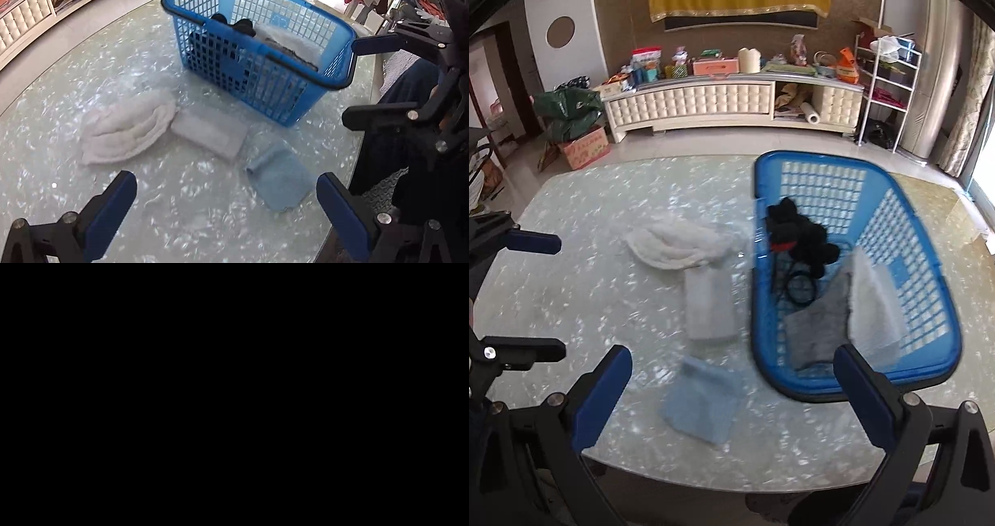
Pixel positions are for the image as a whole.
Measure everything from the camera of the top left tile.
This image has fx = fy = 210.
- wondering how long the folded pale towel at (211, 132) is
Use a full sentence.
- Lengthwise, the folded pale towel at (211, 132) comes in at around 95 millimeters.
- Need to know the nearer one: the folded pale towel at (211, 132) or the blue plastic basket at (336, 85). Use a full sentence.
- Of the folded pale towel at (211, 132) and the blue plastic basket at (336, 85), the shallower in depth is the blue plastic basket.
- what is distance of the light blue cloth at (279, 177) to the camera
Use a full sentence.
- In camera coordinates, the light blue cloth at (279, 177) has a depth of 242 millimeters.
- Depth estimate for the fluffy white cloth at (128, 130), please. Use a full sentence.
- The distance from the camera to the fluffy white cloth at (128, 130) is 255 millimeters.
